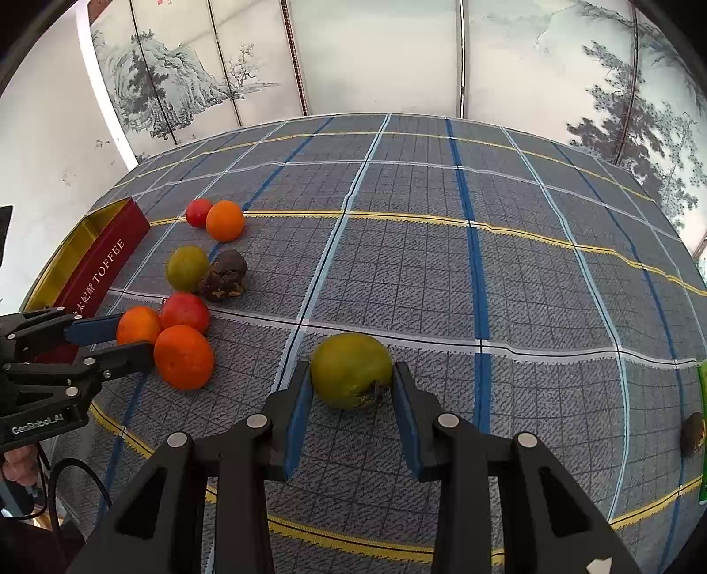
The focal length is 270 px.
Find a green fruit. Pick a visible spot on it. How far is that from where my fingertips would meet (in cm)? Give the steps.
Where the fingertips would meet: pixel (353, 374), depth: about 12.9 cm
Green fruit: pixel (347, 363), depth: about 10.6 cm
Forward = object depth - fingertip depth = 10.6 - 12.9 = -2.3 cm
Right of the fingertips: about -0.3 cm
Down from the fingertips: about -1.1 cm
Distance = sqrt(forward^2 + right^2 + down^2) = sqrt((-2.3)^2 + (-0.3)^2 + (-1.1)^2) = 2.6 cm
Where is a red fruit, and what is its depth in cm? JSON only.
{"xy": [182, 307], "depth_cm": 14.5}
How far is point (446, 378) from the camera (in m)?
0.129
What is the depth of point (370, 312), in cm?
15.8
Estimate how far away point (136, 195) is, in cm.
37.5
